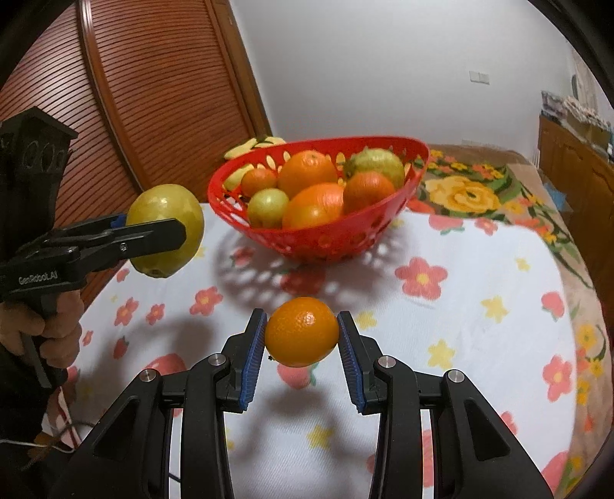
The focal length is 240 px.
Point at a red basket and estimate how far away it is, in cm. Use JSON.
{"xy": [344, 238], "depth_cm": 18.0}
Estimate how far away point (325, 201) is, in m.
0.212
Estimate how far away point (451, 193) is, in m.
0.735
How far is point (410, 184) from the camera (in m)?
0.154
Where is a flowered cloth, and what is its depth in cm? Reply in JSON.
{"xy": [467, 295], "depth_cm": 18.0}
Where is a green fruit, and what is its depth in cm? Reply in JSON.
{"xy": [382, 162], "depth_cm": 21.4}
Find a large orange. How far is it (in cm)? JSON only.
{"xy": [301, 333], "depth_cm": 10.0}
